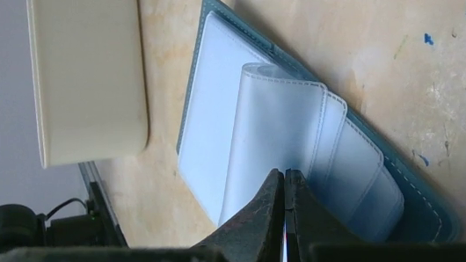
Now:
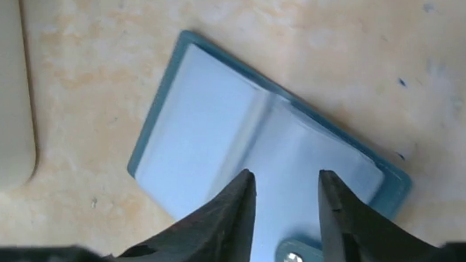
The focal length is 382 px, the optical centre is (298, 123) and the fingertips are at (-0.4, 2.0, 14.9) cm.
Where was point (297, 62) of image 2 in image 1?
[308, 22]
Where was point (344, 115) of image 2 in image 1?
[357, 95]
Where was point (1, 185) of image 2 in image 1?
[125, 149]
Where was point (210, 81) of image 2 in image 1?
[225, 55]
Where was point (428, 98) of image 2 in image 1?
[465, 62]
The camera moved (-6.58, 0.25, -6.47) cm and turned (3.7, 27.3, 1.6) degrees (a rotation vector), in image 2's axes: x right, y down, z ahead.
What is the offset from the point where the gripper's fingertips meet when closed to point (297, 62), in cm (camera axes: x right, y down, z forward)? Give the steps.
Same point in image 1: (308, 22)
Lens distortion: small
Corrected for the turn = (308, 22) rotated by (-3.7, -27.3, -1.6) degrees = (112, 41)
Parallax in x = 112 - 297 = -185 px
Pixels from centre = 112 - 298 = -186 px
Depth = (focal length × move right - pixels from centre × move ahead) / parallax = (382 × (-6.58) - (-186) × (-6.47)) / (-185) = (-2513.56 - 1203.42) / (-185) = -3716.98 / (-185) = 20.1 cm
Right of the camera = (x - centre x) × depth / focal length = (297 - 298) × 20.1 / 382 = -0.1 cm
Down from the camera = (y - centre y) × depth / focal length = (62 - 123) × 20.1 / 382 = -3.2 cm
From the fingertips = (right, down, depth) - fingertips = (-0.1, -3.2, 20.1) - (-0.4, 2.0, 14.9) = (0.3, -5.2, 5.2) cm
Between the fingers? no
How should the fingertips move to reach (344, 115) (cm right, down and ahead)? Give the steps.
Same point in image 1: (357, 95)
Lens distortion: small
Corrected for the turn = (357, 95) rotated by (-3.7, -27.3, -1.6) degrees = (170, 120)
Parallax in x = 170 - 344 = -174 px
Pixels from centre = 170 - 298 = -128 px
Depth = (focal length × move right - pixels from centre × move ahead) / parallax = (382 × (-6.58) - (-128) × (-6.47)) / (-174) = (-2513.56 - 828.16) / (-174) = -3341.72 / (-174) = 19.2 cm
Right of the camera = (x - centre x) × depth / focal length = (344 - 298) × 19.2 / 382 = 2.3 cm
Down from the camera = (y - centre y) × depth / focal length = (115 - 123) × 19.2 / 382 = -0.4 cm
From the fingertips = (right, down, depth) - fingertips = (2.3, -0.4, 19.2) - (-0.4, 2.0, 14.9) = (2.7, -2.4, 4.3) cm
Between the fingers? no
